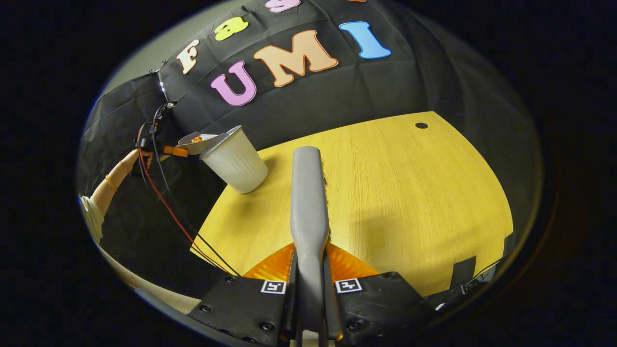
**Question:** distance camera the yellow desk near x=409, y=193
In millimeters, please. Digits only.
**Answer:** 320

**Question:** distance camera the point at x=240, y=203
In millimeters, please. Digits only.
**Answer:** 567

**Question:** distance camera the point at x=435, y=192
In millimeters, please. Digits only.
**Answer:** 288

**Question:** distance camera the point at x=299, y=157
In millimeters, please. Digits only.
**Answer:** 152

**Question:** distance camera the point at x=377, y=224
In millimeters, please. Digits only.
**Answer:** 300

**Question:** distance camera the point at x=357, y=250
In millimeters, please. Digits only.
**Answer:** 273

